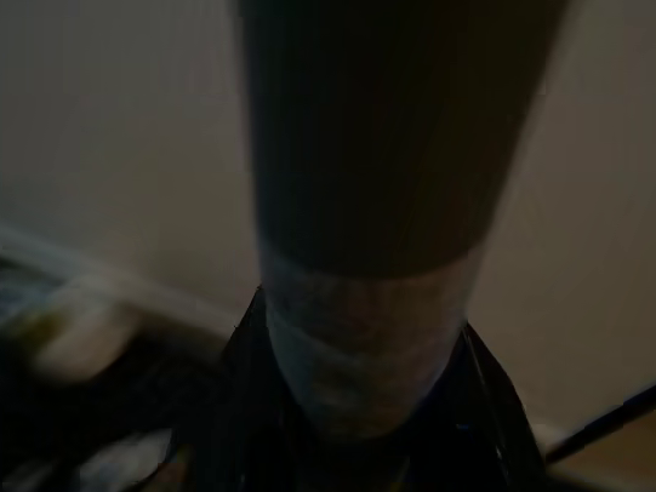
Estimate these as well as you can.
| range to the point at <383, 146> | 5.2 cm |
| distance the point at <325, 147> to the point at <388, 404> | 3.4 cm |
| viewer distance to the point at <325, 147> | 5.3 cm |
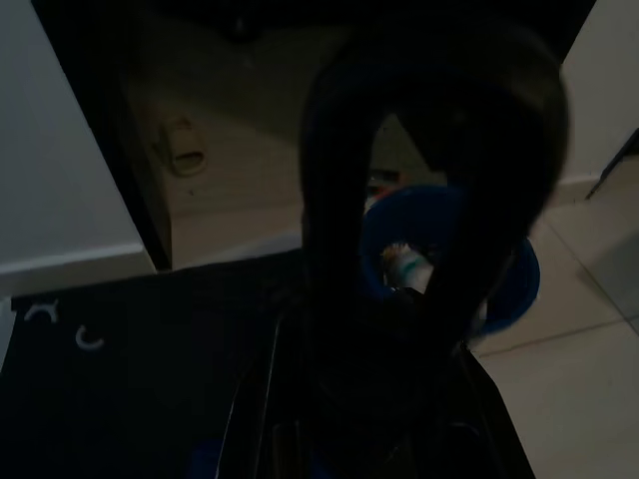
| range to the point at <124, 264> | 83.1 cm |
| distance the point at <231, 295> to the point at <547, 115> | 83.5 cm |
| viewer distance to the point at <517, 309> | 60.1 cm |
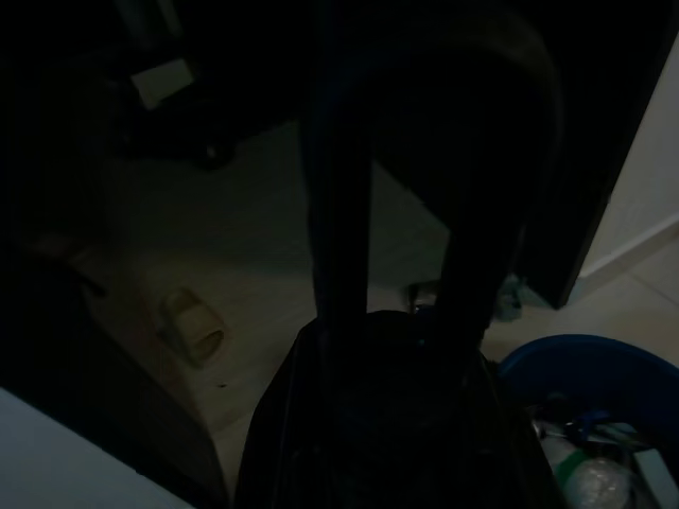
| range to the point at <191, 399> | 84.4 cm |
| distance the point at <660, 132> to the point at <591, 273> | 30.4 cm |
| viewer distance to the point at <660, 132> | 69.0 cm |
